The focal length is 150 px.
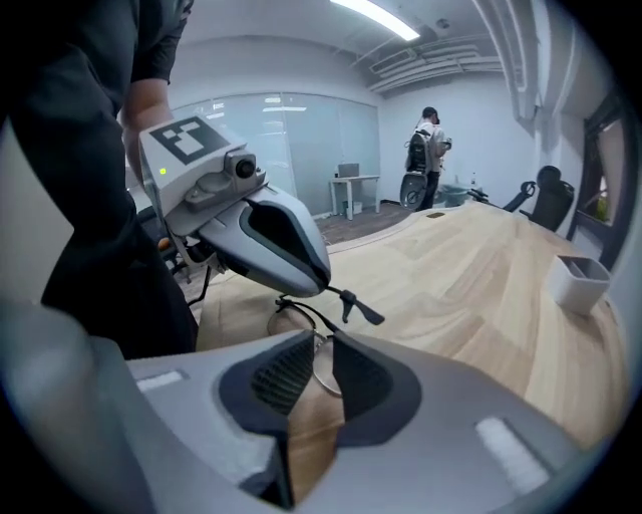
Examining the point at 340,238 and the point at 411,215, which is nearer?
the point at 411,215

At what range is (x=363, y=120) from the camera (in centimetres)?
268.4

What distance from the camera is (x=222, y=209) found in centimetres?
10.5

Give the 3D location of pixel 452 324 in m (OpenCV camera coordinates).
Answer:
(0.154, 0.082, 0.137)

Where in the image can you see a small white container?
(580, 280)

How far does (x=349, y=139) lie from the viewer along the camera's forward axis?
277.2 centimetres

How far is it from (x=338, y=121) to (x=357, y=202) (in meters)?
1.77

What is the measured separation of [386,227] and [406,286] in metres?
2.52

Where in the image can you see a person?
(425, 141)

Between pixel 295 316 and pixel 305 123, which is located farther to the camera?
pixel 305 123

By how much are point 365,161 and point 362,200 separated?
3.180ft

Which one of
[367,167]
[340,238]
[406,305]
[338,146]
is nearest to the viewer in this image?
[406,305]

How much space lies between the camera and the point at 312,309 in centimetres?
18.6

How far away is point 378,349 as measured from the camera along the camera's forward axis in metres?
0.07

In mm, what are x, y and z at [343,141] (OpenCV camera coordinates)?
(439, -2434, 2739)

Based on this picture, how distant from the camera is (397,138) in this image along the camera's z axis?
9.037 feet

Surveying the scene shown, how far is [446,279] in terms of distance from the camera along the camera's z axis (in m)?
0.20

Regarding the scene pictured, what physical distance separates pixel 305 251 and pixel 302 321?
97mm

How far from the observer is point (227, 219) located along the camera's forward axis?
0.10 metres
